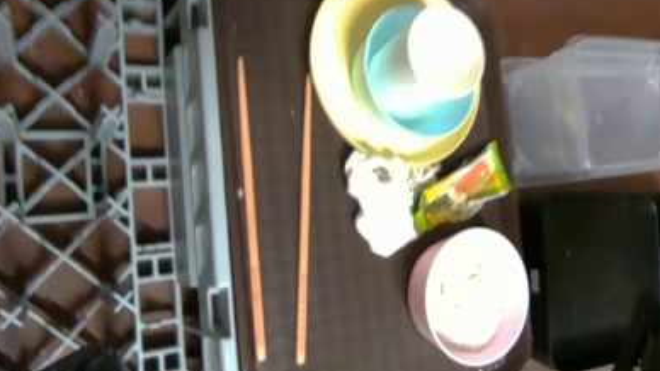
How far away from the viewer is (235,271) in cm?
43.5

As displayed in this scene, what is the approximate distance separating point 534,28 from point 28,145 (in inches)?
20.35

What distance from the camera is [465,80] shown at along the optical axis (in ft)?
1.444

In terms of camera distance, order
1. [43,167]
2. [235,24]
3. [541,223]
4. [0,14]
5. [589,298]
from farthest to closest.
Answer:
[589,298] > [541,223] > [235,24] > [43,167] > [0,14]

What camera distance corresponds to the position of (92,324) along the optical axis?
1.264 ft

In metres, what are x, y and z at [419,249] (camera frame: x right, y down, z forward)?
(0.084, 0.059, 0.511)

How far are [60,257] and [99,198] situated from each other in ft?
0.152

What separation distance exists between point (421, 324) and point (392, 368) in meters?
0.047

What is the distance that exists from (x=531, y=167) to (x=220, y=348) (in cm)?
38.9

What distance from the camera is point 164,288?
0.406m

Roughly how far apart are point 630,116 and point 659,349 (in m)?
0.683

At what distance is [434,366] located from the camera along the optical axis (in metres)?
0.506

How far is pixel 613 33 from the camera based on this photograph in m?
0.677

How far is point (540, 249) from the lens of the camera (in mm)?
538

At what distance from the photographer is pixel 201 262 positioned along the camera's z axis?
1.178ft

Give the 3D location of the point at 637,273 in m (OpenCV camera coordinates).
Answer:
(0.378, 0.108, 0.649)

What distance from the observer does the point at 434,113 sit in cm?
49.4

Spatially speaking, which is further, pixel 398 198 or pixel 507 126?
pixel 507 126

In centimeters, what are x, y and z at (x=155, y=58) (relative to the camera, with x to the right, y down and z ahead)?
(-12.7, -9.3, 41.6)

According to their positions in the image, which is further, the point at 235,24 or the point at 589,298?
the point at 589,298

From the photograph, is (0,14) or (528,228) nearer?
(0,14)

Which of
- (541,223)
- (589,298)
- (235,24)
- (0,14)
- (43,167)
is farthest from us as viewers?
(589,298)

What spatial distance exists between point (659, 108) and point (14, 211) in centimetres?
73.6
